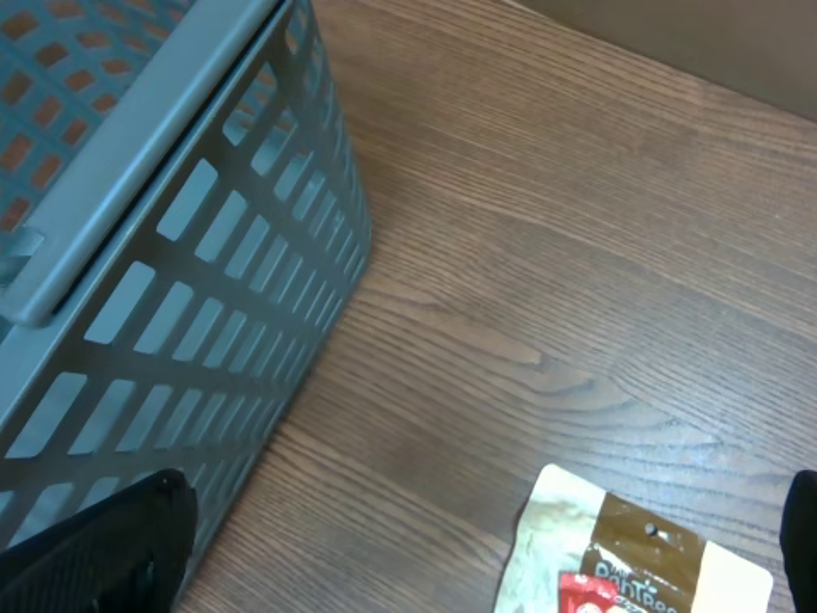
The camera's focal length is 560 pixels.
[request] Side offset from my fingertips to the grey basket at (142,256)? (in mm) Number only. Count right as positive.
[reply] -103
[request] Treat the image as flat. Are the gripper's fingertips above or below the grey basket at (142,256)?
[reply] below
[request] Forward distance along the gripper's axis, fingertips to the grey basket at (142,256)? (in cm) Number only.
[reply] 8.7
